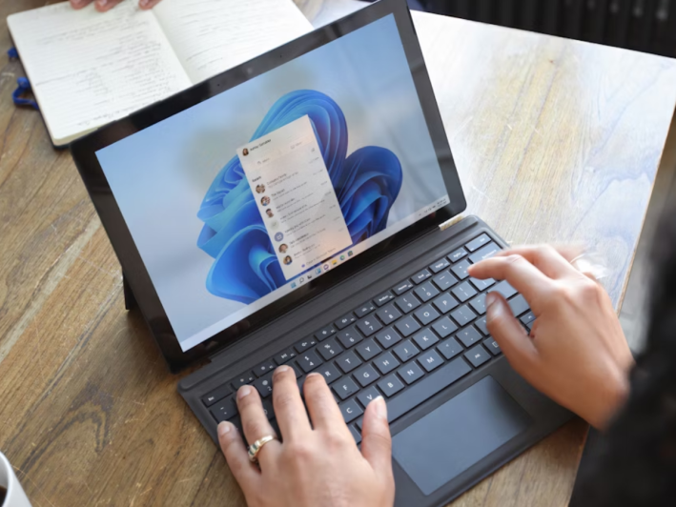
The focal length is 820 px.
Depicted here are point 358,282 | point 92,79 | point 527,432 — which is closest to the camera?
point 527,432

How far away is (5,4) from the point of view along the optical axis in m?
1.20

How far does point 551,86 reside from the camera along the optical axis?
1.03 m

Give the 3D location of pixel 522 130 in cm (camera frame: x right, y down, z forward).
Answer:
(22, -15, 98)

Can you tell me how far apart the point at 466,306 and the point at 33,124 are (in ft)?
1.94

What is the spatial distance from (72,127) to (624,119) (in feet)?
2.17

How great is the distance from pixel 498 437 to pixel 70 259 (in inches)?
18.9

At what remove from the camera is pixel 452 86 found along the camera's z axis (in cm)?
104

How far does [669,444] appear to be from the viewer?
264 mm

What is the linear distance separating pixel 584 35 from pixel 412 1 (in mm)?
847

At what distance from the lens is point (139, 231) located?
0.72m

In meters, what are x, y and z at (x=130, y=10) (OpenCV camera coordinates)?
(-0.29, -0.33, 1.15)

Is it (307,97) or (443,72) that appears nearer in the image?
(307,97)

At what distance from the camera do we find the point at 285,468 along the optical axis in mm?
655

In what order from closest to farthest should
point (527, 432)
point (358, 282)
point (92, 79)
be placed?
1. point (527, 432)
2. point (358, 282)
3. point (92, 79)

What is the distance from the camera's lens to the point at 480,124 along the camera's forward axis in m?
0.99

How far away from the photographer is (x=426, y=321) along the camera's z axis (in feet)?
2.57

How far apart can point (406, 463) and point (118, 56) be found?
2.21 ft

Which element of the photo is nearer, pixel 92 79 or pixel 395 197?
pixel 395 197

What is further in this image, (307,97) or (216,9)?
(216,9)

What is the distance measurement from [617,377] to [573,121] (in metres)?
0.40

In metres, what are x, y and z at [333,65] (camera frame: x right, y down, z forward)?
(0.00, -0.18, 0.77)

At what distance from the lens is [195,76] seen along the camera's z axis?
3.41 ft
